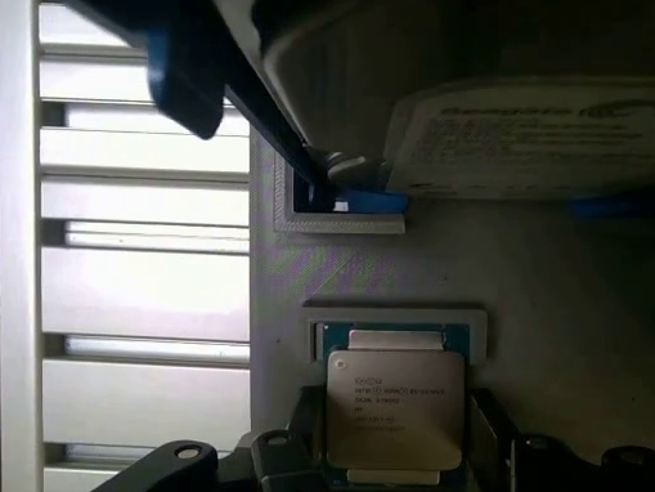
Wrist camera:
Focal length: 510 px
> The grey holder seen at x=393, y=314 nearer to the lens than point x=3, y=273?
yes
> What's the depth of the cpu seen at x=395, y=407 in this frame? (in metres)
Roughly 0.145 metres from the viewpoint.
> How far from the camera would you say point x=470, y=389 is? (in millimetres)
147 millimetres or so.
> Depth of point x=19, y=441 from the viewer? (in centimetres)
Looks like 18.1 centimetres.
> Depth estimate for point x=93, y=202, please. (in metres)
I'd say 0.175 metres.
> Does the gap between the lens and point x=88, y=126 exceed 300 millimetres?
no
